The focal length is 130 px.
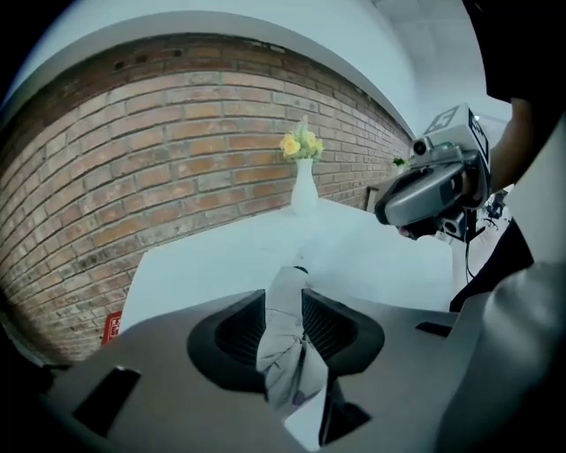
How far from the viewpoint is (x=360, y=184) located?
2.868 feet

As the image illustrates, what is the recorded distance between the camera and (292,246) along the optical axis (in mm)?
330

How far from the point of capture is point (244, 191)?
1.505ft

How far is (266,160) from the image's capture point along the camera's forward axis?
0.460 meters

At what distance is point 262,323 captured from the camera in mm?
101

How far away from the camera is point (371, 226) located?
388mm

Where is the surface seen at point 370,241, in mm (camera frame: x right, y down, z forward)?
(235, 42, 319)

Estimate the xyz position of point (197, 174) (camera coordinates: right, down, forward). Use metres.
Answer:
(-0.262, -0.156, 0.354)

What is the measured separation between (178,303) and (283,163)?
536 millimetres

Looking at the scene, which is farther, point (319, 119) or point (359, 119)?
point (359, 119)

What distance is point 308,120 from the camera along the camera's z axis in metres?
0.482

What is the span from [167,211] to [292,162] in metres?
0.486

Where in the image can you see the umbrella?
(285, 341)

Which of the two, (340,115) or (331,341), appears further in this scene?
(340,115)

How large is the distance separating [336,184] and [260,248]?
23.97 inches

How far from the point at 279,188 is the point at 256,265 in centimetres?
34.9

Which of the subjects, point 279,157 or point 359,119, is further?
point 359,119

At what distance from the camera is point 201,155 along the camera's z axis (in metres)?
0.339
